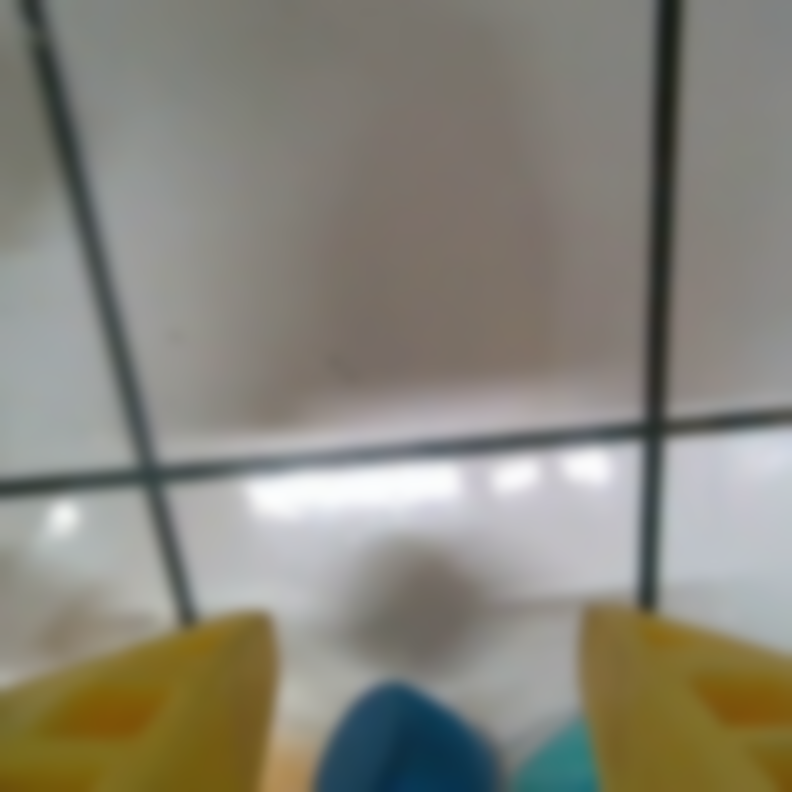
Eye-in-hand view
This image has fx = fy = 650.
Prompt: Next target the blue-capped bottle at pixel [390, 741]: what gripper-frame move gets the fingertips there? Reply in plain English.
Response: 0.01 m left, 0.03 m down and 0.00 m forward in the gripper frame.

